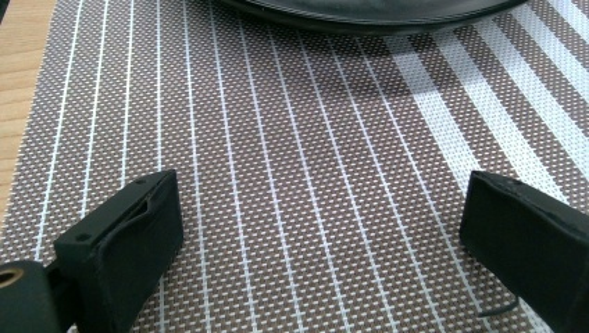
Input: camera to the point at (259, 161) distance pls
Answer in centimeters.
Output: about 10.9 centimeters
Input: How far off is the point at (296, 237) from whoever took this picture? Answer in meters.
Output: about 0.097 meters
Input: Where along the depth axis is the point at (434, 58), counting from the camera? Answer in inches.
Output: about 5.2 inches
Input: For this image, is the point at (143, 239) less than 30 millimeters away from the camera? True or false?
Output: false
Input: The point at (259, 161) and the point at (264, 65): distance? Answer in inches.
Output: about 1.9 inches
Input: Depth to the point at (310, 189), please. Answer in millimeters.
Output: about 104 millimeters
